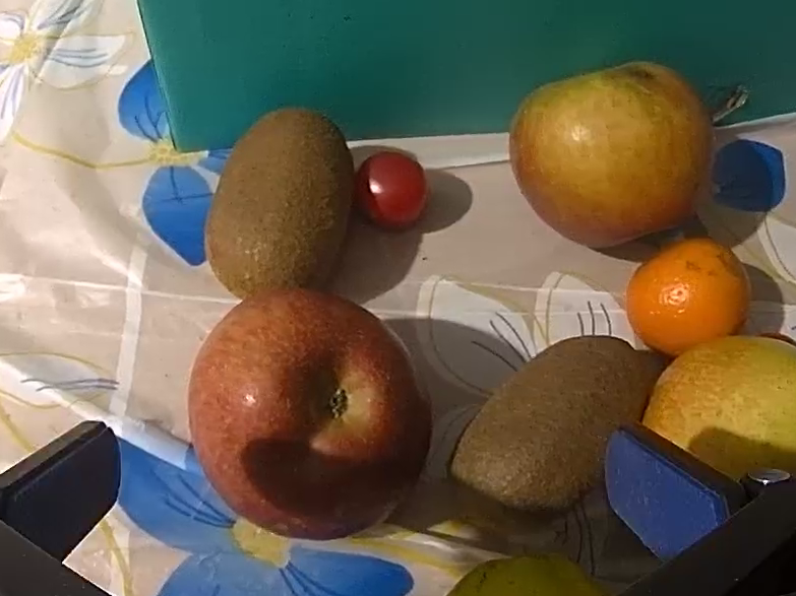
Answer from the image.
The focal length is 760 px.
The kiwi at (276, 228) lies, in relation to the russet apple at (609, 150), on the left side of it in the image.
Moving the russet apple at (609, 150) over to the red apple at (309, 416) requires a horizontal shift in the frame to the left.
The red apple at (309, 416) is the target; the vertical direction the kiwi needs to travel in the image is down.
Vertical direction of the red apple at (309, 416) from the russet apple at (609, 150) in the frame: down
